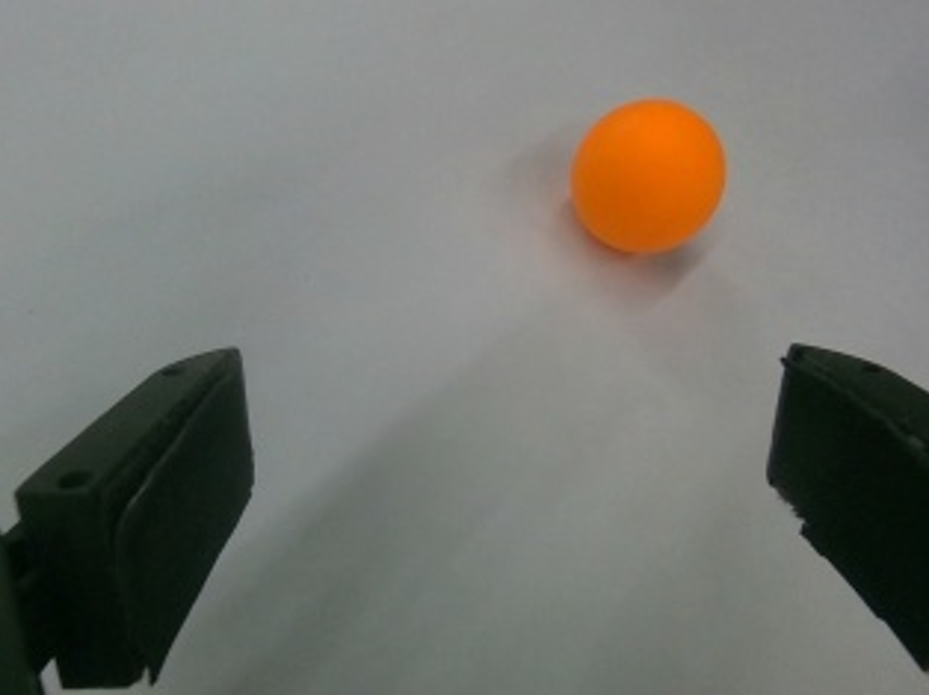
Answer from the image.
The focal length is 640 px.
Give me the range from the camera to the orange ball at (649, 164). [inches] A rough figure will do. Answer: 6 inches
